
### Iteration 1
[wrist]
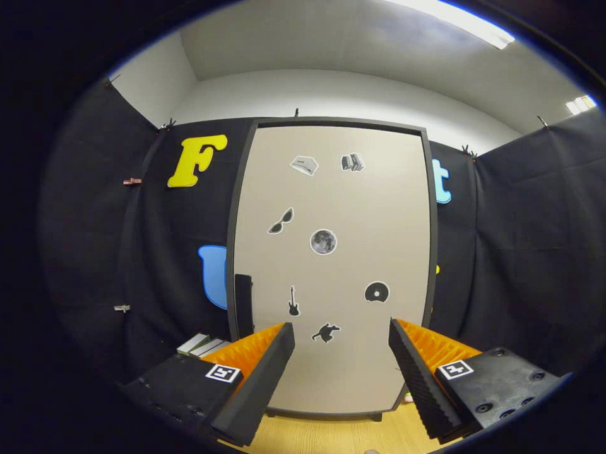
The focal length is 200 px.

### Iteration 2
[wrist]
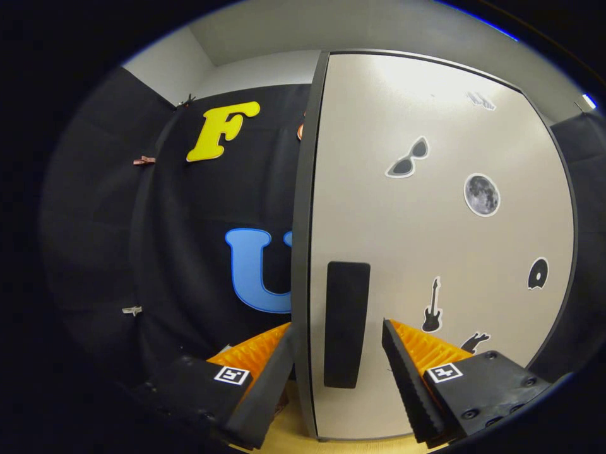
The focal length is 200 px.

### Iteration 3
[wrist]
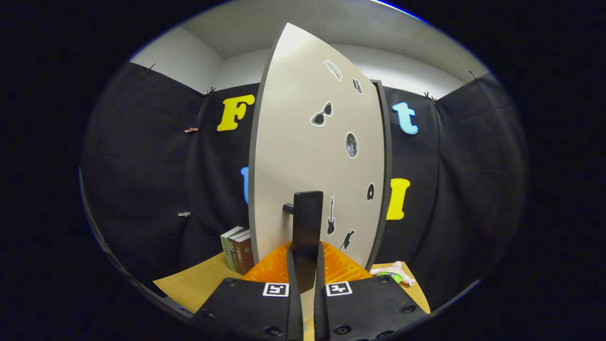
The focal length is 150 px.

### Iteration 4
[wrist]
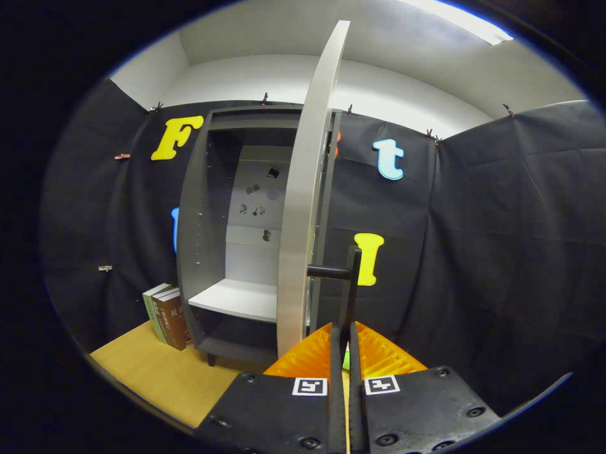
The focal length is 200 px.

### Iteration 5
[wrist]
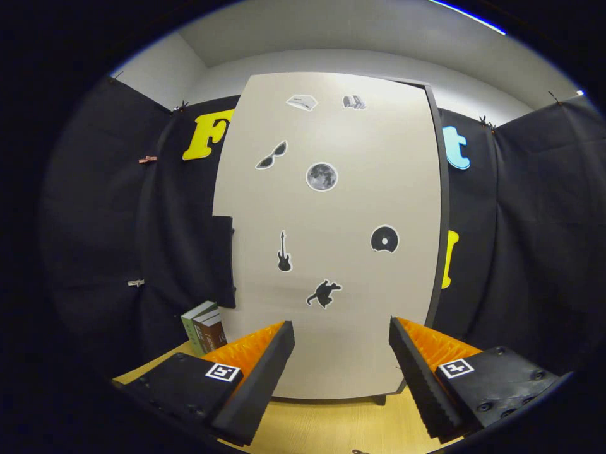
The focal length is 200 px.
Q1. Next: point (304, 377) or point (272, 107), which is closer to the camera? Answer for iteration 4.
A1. Point (304, 377).

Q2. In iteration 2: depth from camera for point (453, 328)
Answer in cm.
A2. 15.0 cm.

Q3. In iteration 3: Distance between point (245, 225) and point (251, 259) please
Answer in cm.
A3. 24.8 cm.

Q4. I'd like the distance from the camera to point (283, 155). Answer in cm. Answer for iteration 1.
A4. 36.0 cm.

